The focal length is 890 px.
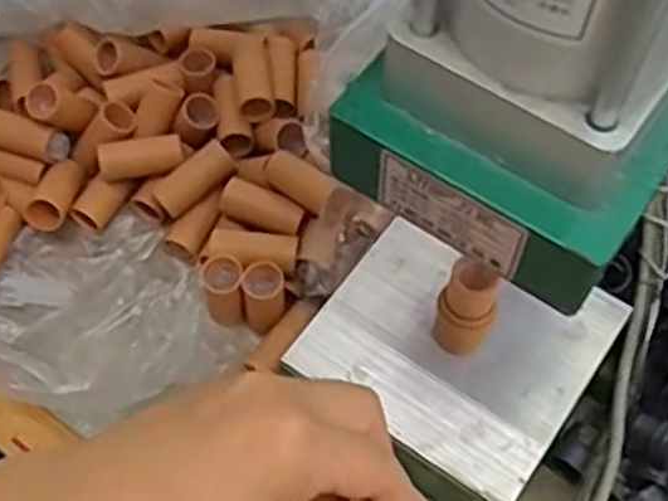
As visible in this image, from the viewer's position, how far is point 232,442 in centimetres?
27.5

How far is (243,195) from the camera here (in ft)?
1.56

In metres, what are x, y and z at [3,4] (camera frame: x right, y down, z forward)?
(-0.178, -0.132, 0.474)

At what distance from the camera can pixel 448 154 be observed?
0.856 ft

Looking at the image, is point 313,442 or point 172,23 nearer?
point 313,442

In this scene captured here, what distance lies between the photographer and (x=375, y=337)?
42.2 centimetres

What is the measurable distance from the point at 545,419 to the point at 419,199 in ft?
0.57

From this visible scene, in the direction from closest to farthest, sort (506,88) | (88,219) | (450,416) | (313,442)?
1. (506,88)
2. (313,442)
3. (450,416)
4. (88,219)

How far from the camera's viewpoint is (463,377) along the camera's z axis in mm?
413

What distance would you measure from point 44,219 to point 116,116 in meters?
0.07

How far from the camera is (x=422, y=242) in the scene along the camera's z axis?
44.5 cm

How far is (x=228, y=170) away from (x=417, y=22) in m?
0.26

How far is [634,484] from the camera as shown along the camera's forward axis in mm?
424

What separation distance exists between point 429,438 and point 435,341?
0.05 m

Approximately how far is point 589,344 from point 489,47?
0.721 ft

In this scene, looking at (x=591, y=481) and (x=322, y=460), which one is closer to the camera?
(x=322, y=460)

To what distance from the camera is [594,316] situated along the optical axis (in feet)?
1.39

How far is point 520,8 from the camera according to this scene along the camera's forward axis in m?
0.21

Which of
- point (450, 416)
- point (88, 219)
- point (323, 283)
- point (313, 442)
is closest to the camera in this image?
point (313, 442)

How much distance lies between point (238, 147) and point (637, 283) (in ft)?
0.73

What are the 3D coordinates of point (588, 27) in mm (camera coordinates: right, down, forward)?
(60, -53, 212)

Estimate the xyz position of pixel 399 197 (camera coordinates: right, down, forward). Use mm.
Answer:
(20, -17, 280)
